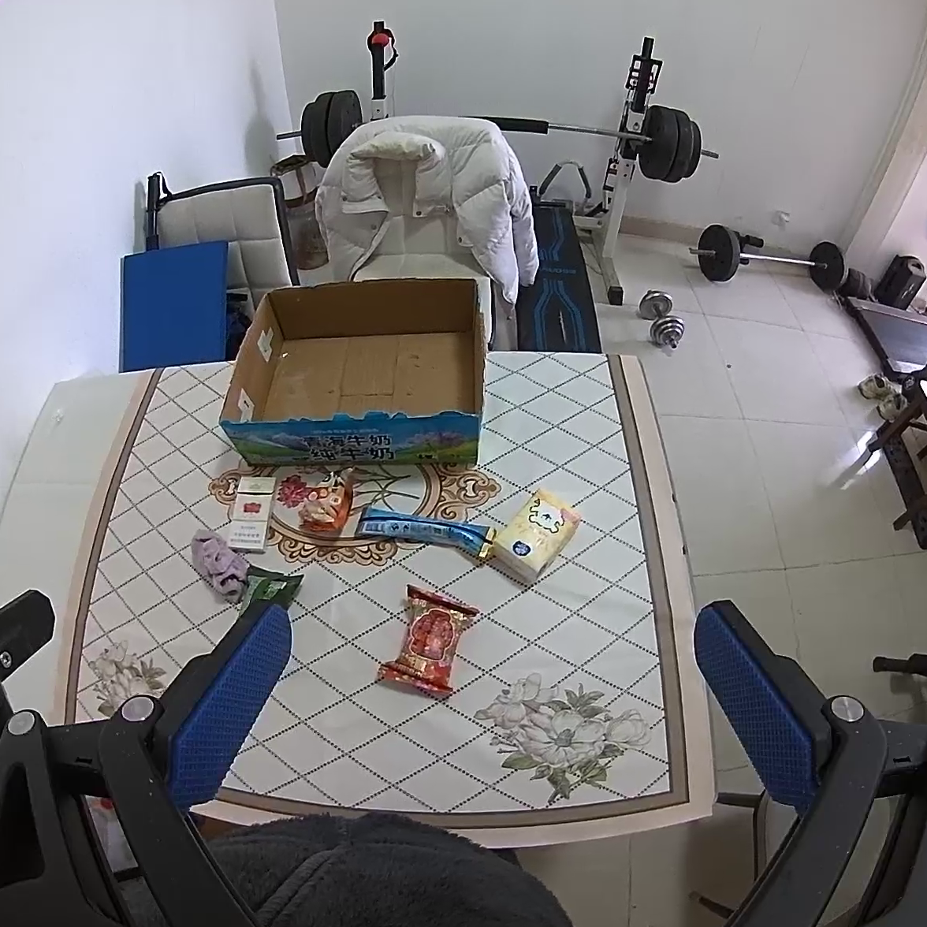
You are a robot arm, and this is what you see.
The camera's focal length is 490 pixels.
The physical width of the yellow tissue pack comes out to 6.5 cm.
The depth of the red packet at (437,620) is 51.4 cm.
The physical length of the yellow tissue pack comes to roughly 10.5 cm.
